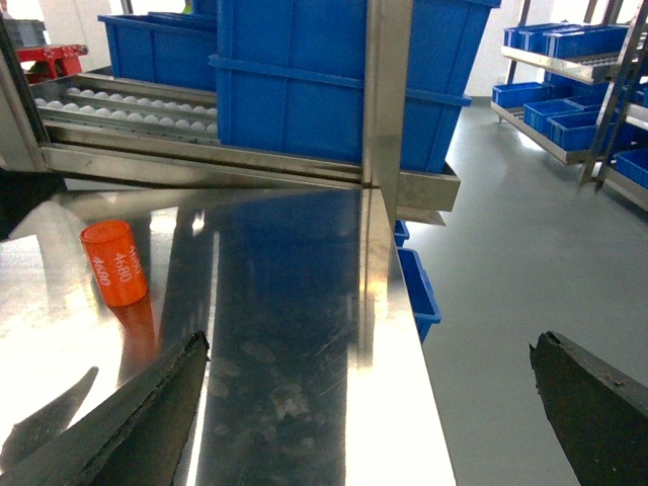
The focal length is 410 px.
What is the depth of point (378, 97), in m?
0.664
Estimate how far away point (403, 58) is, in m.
0.633
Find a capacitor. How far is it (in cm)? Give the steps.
Pixel: (115, 264)
Endpoints: (101, 221), (129, 305)
Span in pixels = √((129 - 101)² + (305 - 221)²) = 89 px
Real span ≈ 9.5 cm
Depth = focal length × real span / span in pixels = 410 × 9.5 / 89 = 43.8 cm
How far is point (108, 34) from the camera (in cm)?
110.4
